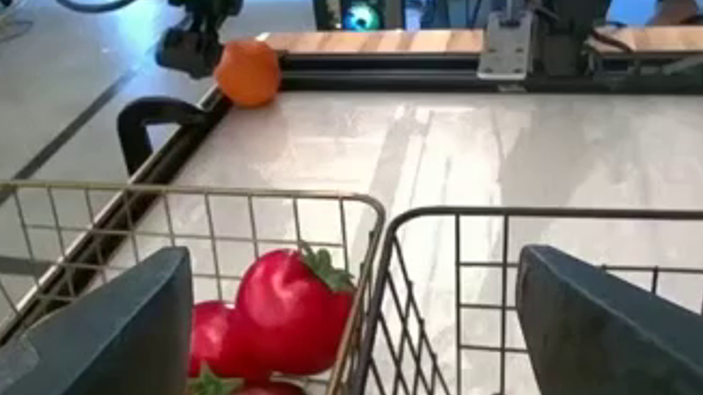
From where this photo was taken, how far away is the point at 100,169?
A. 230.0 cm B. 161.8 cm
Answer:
A. 230.0 cm
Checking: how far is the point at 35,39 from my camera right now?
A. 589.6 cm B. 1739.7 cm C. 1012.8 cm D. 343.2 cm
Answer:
D. 343.2 cm
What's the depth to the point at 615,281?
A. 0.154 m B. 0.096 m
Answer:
B. 0.096 m
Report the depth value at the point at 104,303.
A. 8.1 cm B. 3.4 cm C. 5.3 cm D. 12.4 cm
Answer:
A. 8.1 cm
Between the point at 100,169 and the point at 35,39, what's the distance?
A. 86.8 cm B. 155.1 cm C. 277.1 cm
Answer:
B. 155.1 cm
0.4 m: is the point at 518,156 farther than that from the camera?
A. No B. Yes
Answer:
B. Yes
